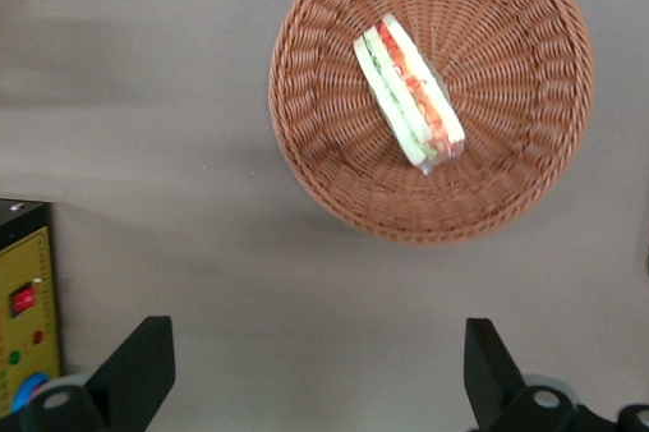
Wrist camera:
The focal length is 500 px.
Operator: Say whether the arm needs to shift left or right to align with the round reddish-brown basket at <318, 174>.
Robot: left
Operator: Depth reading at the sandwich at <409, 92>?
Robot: about 16.3 inches
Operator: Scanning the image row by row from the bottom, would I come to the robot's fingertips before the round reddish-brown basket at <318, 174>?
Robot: yes
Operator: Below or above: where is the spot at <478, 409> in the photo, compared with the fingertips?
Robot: below
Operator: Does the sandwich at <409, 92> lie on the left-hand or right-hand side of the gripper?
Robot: right
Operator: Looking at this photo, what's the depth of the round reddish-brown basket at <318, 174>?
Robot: about 18.9 inches
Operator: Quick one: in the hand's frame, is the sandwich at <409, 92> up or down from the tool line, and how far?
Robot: up by 2.8 inches
